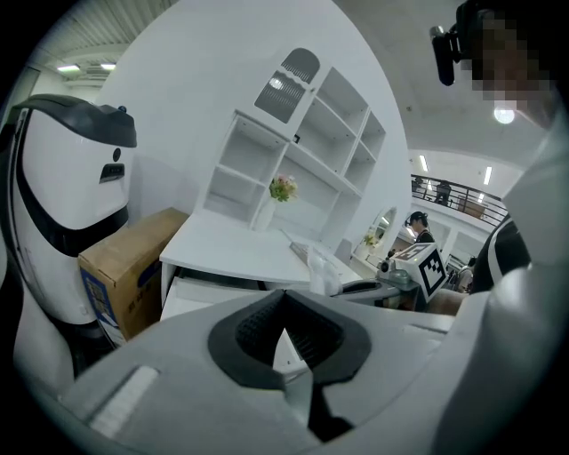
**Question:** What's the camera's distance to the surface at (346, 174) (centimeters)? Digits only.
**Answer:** 113.9

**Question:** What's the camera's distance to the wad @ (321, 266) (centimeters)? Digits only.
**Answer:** 16.7

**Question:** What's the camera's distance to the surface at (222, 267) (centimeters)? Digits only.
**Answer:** 34.5

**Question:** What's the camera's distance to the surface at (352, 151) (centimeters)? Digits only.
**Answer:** 79.4

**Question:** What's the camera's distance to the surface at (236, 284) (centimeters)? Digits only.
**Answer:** 56.1

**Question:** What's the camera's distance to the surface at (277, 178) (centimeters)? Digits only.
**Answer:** 67.8

